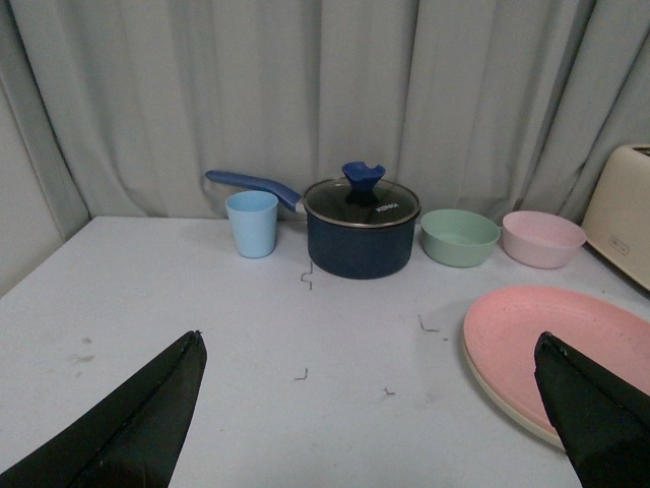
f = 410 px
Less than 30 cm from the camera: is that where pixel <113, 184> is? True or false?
False.
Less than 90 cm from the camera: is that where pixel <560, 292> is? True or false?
True.
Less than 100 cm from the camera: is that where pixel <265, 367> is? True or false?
True.
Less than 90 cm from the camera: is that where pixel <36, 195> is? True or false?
True.
